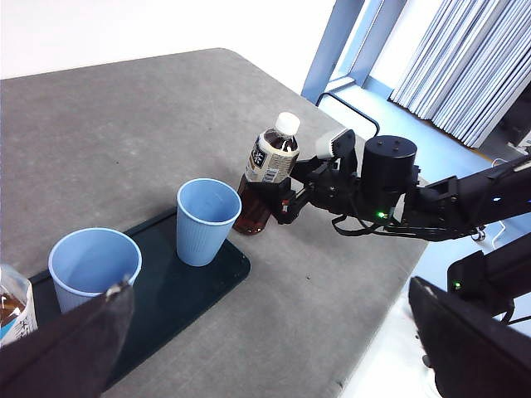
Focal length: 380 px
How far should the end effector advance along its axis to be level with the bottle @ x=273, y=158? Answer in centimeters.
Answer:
Something like 40.5 centimeters.
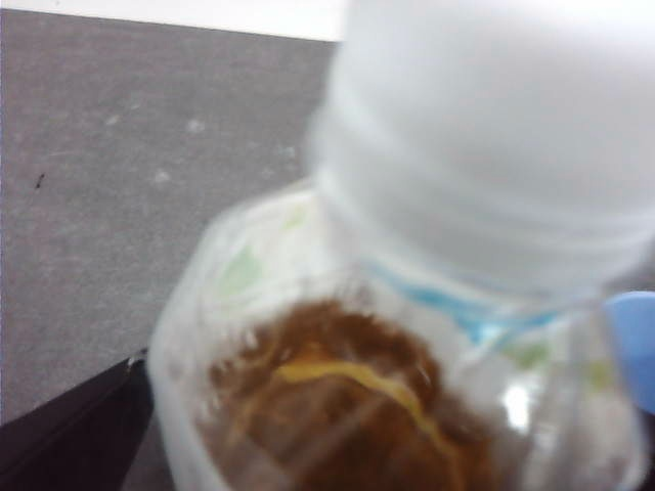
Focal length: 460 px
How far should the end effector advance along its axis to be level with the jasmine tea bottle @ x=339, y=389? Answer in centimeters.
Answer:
Something like 4.9 centimeters.
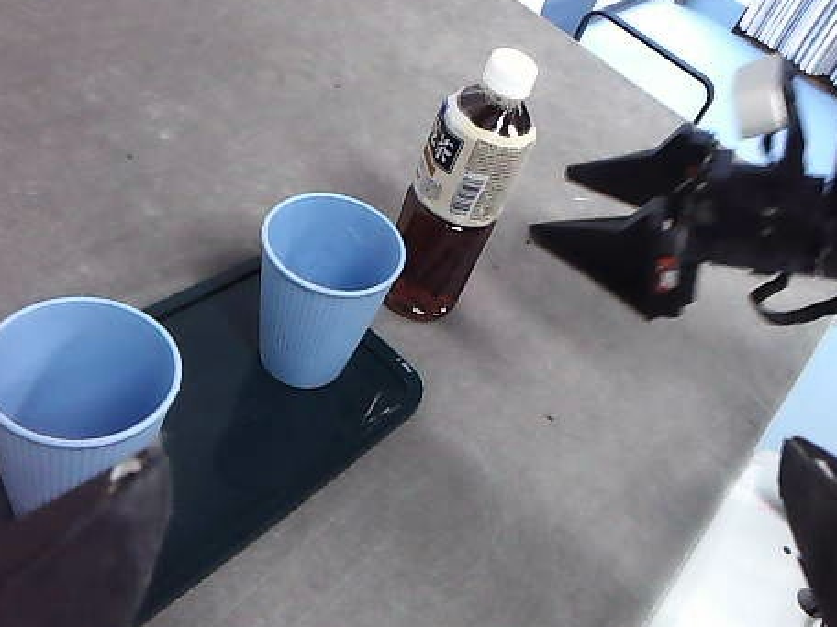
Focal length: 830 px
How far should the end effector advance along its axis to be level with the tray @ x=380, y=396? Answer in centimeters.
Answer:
Something like 39.2 centimeters.
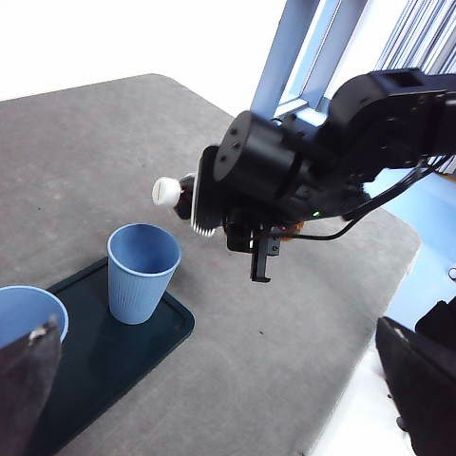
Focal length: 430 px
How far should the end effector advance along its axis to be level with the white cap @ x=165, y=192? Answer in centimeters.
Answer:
Something like 32.4 centimeters.
